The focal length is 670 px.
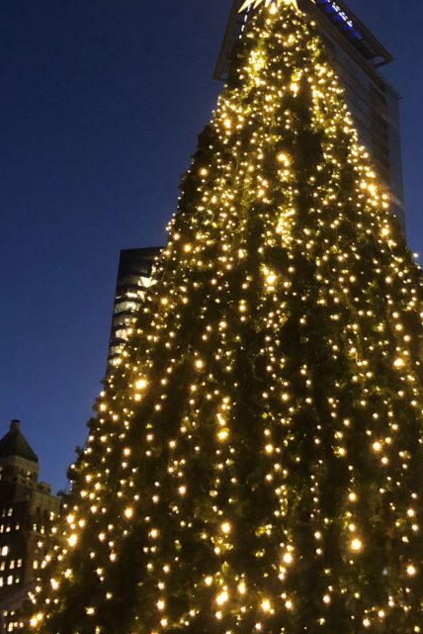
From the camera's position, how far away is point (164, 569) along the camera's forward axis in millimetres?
4336

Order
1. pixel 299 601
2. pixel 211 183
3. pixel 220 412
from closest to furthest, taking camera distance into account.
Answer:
pixel 299 601
pixel 220 412
pixel 211 183

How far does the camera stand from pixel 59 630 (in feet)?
14.5

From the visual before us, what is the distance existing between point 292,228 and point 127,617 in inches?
133

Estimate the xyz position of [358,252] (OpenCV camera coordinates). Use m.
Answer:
(1.30, -0.57, 5.88)

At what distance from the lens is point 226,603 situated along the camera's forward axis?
4.13 m

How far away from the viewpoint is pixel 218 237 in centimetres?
615

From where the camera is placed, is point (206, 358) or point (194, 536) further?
point (206, 358)

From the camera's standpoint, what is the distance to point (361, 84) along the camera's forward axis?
189ft

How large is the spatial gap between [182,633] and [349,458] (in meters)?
1.56

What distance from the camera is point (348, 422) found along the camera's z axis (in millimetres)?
4739

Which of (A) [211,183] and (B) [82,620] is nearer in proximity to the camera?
(B) [82,620]

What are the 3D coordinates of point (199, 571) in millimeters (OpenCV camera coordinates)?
(-77, 1612, 4241)

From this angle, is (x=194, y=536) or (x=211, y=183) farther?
(x=211, y=183)

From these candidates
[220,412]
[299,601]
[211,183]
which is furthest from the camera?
[211,183]

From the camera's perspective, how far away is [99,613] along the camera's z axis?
4.33 metres

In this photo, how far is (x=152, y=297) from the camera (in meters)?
6.17

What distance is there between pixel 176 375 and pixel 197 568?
1547mm

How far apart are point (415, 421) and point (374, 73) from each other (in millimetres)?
62146

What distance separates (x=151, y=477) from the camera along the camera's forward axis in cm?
488

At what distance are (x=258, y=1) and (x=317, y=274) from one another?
4.74m

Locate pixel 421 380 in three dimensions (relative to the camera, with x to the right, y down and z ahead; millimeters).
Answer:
(1764, 531, 5517)

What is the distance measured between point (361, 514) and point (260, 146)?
3818 millimetres
